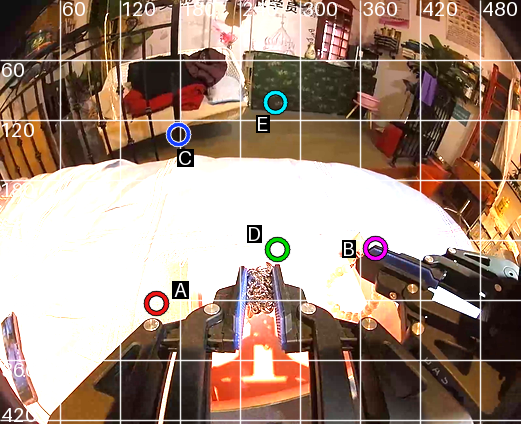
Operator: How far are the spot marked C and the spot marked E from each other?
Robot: 174.9 cm
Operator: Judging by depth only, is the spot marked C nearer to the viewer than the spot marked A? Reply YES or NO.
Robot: NO
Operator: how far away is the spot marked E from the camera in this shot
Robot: 208.9 cm
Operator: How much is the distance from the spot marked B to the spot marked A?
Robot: 22.8 cm
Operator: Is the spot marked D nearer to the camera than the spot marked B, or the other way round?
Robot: The spot marked B
